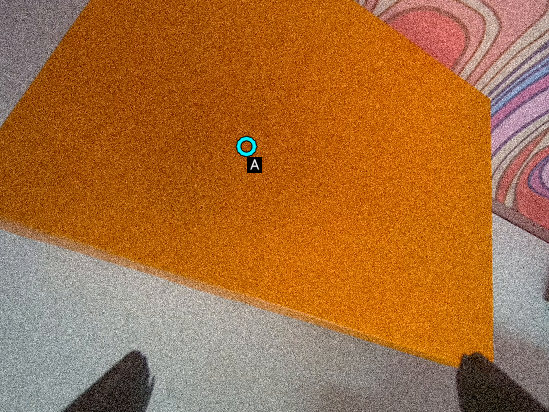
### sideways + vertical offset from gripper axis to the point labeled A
Left by 3.3 centimeters, up by 2.0 centimeters.

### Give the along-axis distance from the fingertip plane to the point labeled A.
About 13.0 centimeters.

